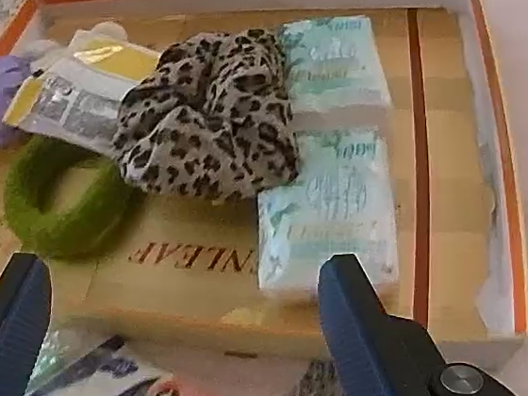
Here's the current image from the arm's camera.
### In the picture, is the yellow packet seen at [86, 82] further left or further right than the leopard-print scrunchie seen at [208, 120]?
left

### Estimate the width of the leopard-print scrunchie seen at [208, 120]: is it below 0.18 m?
Yes

### Is the leopard-print scrunchie seen at [208, 120] positioned on the right or on the left of the orange-rimmed box seen at [501, 148], as seen in the image?
left

### I need the image direction: is the orange-rimmed box seen at [501, 148] up or down from the yellow packet seen at [86, 82] in this shot?
down

